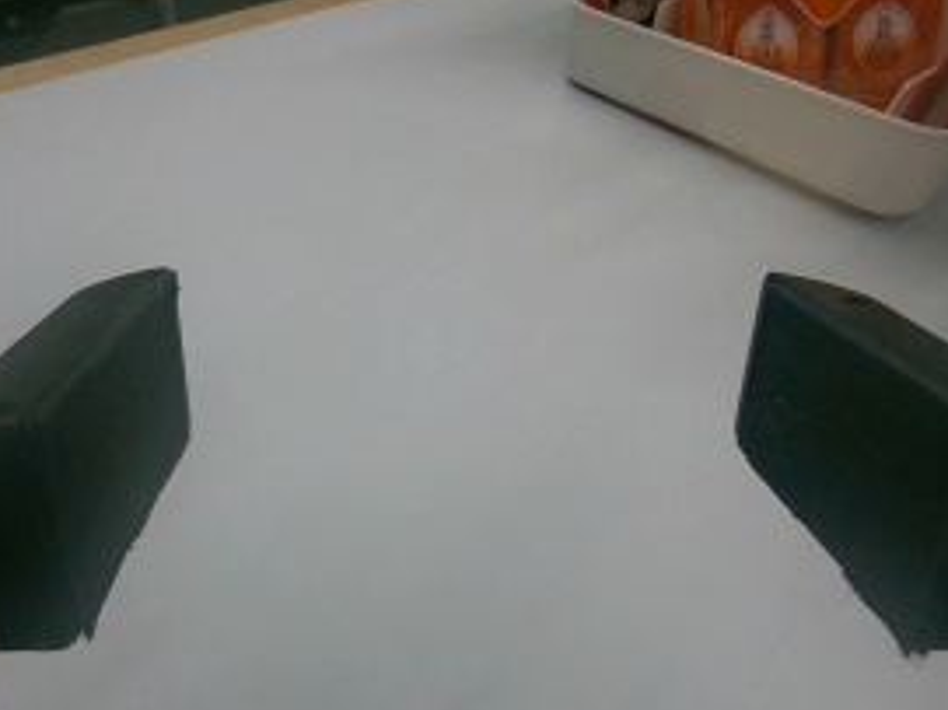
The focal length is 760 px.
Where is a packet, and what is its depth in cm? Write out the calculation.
Pixel: (813, 1)
Endpoints: (683, 17), (939, 17)
Size in the image = 939 − 683 = 256 px
Physical size ≈ 13.5 cm
Distance = focal length × physical size ÷ size in the image = 760 × 13.5 ÷ 256 = 40.1 cm
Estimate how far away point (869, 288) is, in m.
0.34
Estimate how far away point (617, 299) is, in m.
0.32
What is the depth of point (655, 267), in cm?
33.4
